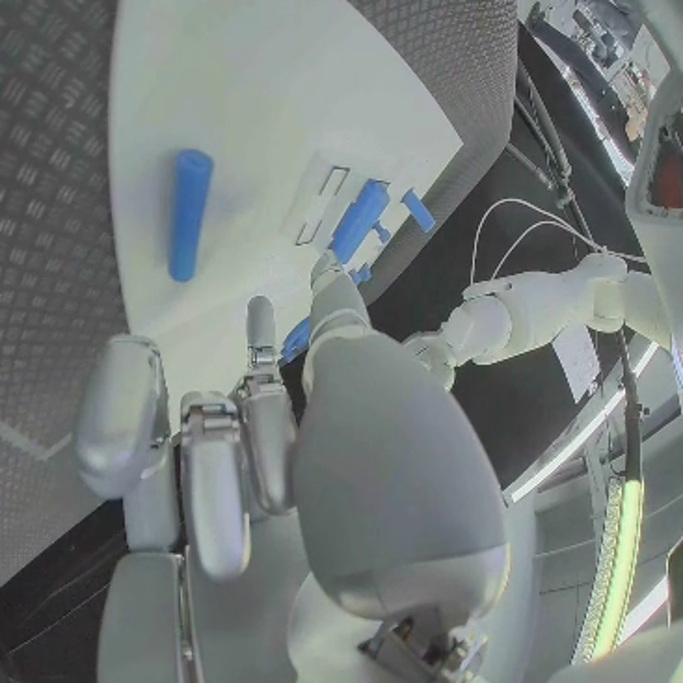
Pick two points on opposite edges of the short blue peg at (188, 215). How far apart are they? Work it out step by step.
Physical span ≈ 5.0 cm
Edges: (183, 282), (194, 148)
Span in the image = √((194 − 183)² + (282 − 148)²) = 134 px
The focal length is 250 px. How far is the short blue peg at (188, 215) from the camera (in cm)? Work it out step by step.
Distance from the camera = focal length × physical span / span in the image = 250 × 5.0 / 134 = 9.3 cm
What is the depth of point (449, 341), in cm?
36.6
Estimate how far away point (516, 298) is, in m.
0.32
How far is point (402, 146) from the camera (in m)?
0.18
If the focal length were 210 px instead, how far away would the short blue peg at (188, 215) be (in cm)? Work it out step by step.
Distance from the camera = focal length × physical span / span in the image = 210 × 5.0 / 134 = 7.8 cm
